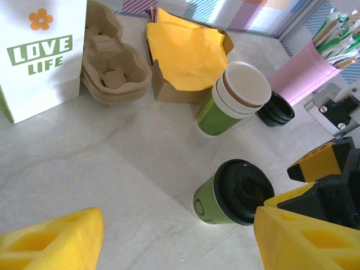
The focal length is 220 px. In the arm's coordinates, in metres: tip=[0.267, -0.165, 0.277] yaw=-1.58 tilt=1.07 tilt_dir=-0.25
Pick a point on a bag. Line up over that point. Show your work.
Bag: pixel (39, 56)
Where the gripper would land: (102, 257)
Offset right in the image ≈ -0.123 m
Offset up in the image ≈ 0.203 m
Image right, in the arm's axes = (cos(yaw), sin(yaw)) = (cos(-1.58), sin(-1.58)) = (-0.009, -1.000)
Image up, in the arm's axes = (-sin(yaw), cos(yaw)) = (1.000, -0.009)
Move = offset right * image right + offset up * image up = -0.123 * (-0.009, -1.000) + 0.203 * (1.000, -0.009) = (0.204, 0.121) m
Goal = tip + move = (0.267, -0.165) + (0.204, 0.121) = (0.471, -0.044) m
Distance to move = sqrt(0.204^2 + 0.121^2) = 0.237 m
Lined up to begin with (within 0.02 m)? 0.237 >= 0.02, so no
